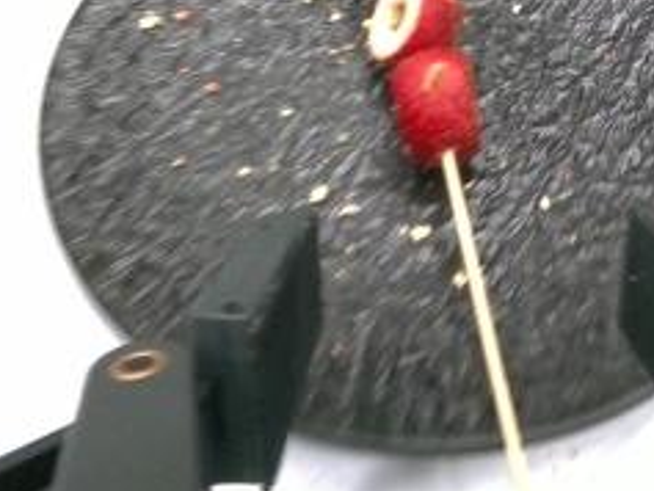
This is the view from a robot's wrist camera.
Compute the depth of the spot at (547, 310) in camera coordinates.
14.0cm
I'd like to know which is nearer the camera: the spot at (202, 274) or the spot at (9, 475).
the spot at (9, 475)
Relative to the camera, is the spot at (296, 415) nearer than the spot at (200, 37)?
yes
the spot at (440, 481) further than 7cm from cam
yes
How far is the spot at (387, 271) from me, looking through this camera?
15.2cm
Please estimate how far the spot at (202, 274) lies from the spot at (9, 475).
8.1cm
